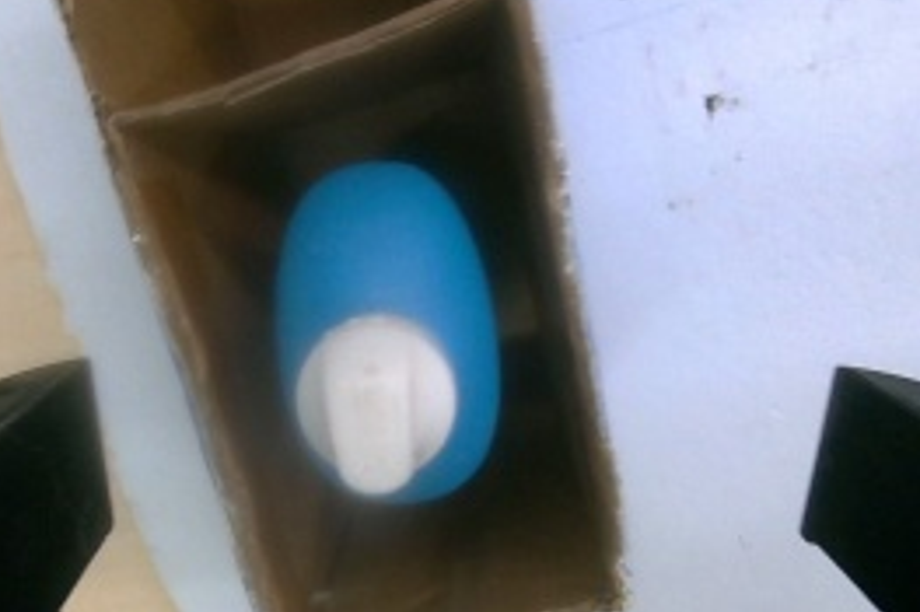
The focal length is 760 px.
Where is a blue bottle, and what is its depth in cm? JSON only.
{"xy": [386, 319], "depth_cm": 15.4}
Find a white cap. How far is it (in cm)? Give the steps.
Pixel: (376, 386)
Endpoints: (322, 338), (430, 457)
Span in the image = √((430 − 322)² + (457 − 338)²) = 161 px
Actual span ≈ 3.2 cm
Distance from the camera = focal length × actual span ÷ span in the image = 760 × 3.2 ÷ 161 = 15.1 cm
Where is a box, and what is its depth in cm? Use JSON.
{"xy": [250, 89], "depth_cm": 16.9}
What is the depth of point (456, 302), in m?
0.171
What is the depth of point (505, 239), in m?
0.325
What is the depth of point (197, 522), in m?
0.386
